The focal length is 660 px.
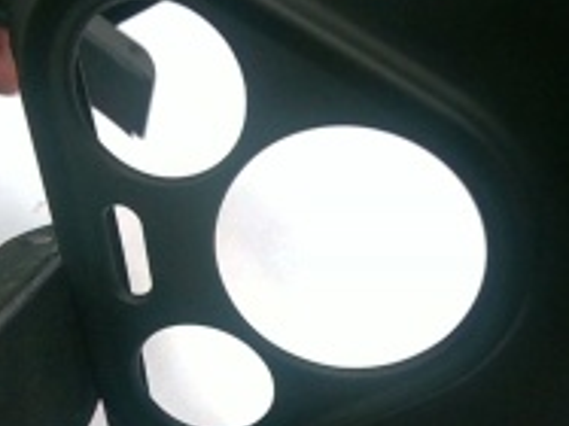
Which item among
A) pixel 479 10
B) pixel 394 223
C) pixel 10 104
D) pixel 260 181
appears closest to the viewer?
pixel 479 10

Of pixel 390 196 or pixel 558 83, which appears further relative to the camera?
pixel 390 196

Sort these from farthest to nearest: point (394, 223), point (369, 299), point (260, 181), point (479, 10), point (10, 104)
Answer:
point (10, 104) → point (260, 181) → point (394, 223) → point (369, 299) → point (479, 10)

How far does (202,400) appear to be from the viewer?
270 mm

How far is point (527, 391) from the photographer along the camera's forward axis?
0.074 meters

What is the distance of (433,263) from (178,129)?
0.190 metres

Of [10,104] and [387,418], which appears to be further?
[10,104]

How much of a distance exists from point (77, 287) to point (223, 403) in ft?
0.649

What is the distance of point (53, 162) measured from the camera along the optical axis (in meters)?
0.076

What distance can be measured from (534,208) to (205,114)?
35.4 cm

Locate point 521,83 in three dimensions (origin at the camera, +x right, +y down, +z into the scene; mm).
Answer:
(24, -13, 66)

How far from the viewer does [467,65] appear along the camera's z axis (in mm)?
66

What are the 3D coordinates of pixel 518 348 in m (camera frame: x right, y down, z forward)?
(0.027, 0.015, 0.073)

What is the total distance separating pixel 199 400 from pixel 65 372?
0.198 meters

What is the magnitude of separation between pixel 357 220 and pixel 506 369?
24.6 cm

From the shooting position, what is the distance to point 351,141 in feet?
1.183

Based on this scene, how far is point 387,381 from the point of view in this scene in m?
0.076

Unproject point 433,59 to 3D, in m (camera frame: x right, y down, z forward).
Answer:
(0.015, -0.015, 0.067)

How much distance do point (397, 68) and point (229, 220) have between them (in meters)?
0.278

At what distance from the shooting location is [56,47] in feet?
0.236

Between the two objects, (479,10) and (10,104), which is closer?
(479,10)

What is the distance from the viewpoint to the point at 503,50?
0.066 m

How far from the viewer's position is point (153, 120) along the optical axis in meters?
0.420
